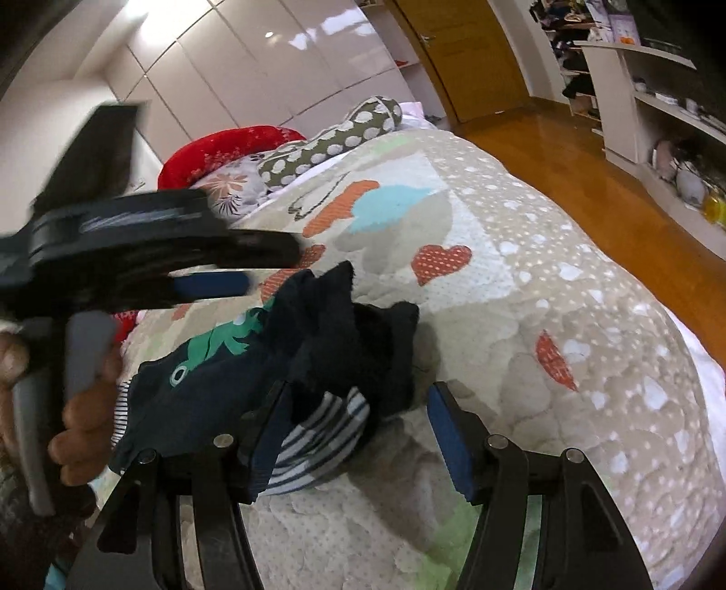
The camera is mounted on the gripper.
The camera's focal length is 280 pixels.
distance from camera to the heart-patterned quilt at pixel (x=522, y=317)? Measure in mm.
131 mm

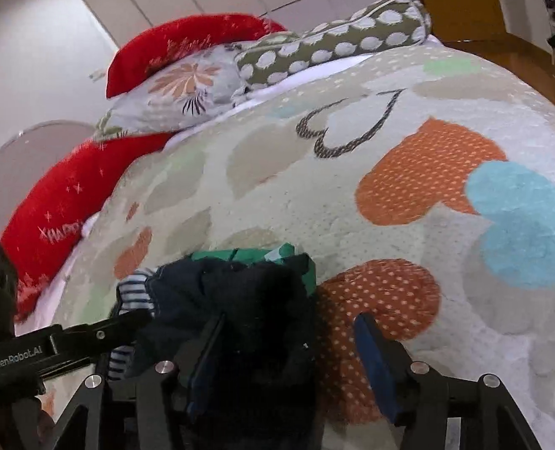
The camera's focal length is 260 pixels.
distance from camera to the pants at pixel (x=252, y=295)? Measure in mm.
104 mm

